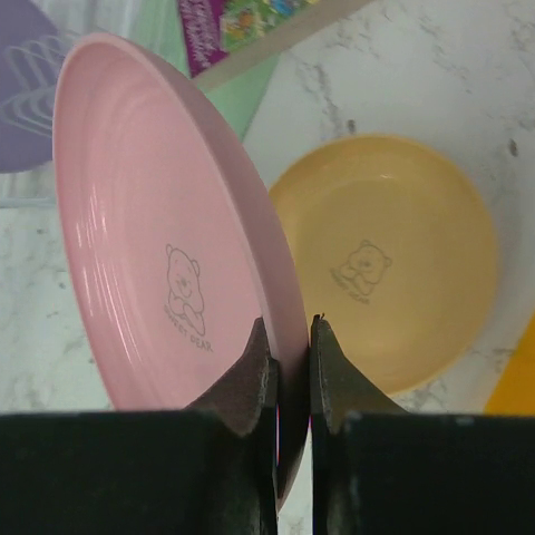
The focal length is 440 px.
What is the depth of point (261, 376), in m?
0.09
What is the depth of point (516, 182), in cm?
30.7
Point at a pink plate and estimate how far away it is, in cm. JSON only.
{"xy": [178, 251], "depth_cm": 19.1}
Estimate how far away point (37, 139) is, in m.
0.48
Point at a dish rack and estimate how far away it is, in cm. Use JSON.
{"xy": [77, 17], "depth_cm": 55.3}
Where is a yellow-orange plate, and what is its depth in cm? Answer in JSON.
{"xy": [389, 231], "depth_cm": 33.8}
